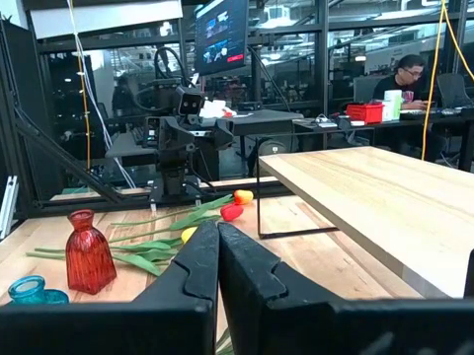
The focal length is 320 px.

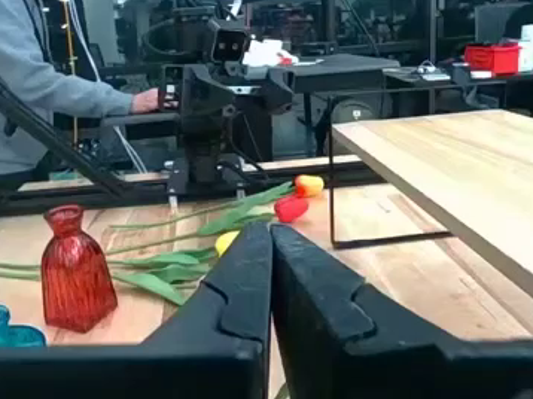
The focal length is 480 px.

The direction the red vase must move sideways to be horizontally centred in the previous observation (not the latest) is right.
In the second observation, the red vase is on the left.
